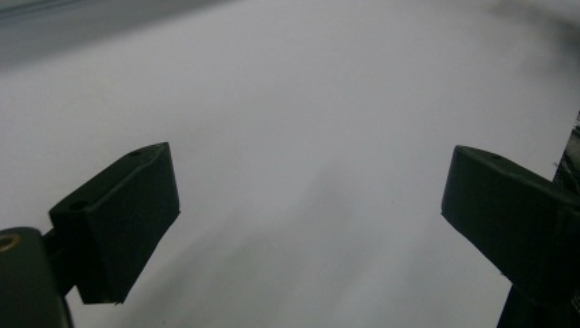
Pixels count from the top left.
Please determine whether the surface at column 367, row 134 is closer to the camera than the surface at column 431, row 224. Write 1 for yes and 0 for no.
0
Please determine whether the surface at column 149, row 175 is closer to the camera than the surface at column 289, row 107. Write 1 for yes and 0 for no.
1
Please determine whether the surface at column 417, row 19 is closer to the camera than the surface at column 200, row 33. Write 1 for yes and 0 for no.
0
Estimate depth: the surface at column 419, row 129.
19.3 centimeters.
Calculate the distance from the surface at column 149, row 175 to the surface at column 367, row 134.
13.6 centimeters.
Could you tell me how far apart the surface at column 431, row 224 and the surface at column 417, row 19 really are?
21.5 centimeters.
